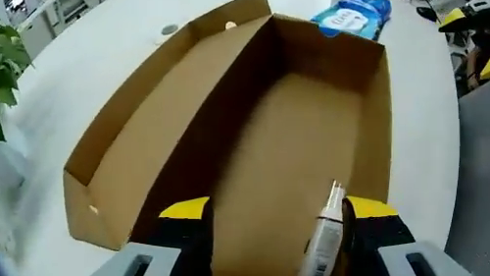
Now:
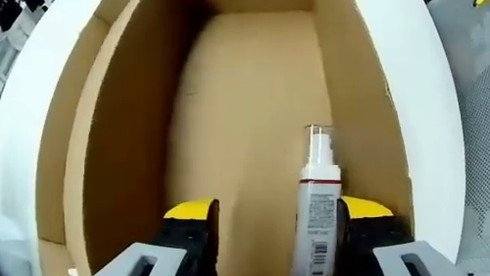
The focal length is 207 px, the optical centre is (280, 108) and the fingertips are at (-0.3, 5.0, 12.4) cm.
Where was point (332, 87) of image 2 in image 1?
[357, 157]
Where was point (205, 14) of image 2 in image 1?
[282, 66]
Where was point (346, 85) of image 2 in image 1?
[367, 159]
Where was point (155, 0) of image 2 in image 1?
[252, 48]
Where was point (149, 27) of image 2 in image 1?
[241, 68]
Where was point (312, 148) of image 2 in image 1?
[331, 196]
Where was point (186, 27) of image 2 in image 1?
[266, 72]
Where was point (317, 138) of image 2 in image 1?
[336, 190]
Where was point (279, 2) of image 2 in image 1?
[341, 79]
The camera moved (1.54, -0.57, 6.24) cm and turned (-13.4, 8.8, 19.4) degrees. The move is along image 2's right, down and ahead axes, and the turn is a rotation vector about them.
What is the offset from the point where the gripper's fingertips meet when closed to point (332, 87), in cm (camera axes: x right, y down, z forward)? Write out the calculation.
Match in image 1: (357, 157)
Lens distortion: small
With the camera's turn undone = (357, 157) rotated by (13.4, -8.8, -19.4) degrees = (325, 86)
Shift in x = 325 - 332 = -7 px, too small to triangulate
Depth by eye ≈ 17.2 cm
Right of the camera ≈ 4.5 cm
Down from the camera ≈ -1.8 cm
Offset = (right, down, depth) - fingertips = (4.5, -1.8, 17.2) - (-0.3, 5.0, 12.4) = (4.8, -6.8, 4.8) cm
Between the fingers? no
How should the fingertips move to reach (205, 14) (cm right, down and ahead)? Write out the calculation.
Match in image 1: (282, 66)
Lens distortion: too large to triangulate
Depth by eye ≈ 22.1 cm
Right of the camera ≈ -9.1 cm
Down from the camera ≈ -11.5 cm
Offset = (right, down, depth) - fingertips = (-9.1, -11.5, 22.1) - (-0.3, 5.0, 12.4) = (-8.8, -16.5, 9.7) cm
Between the fingers? no
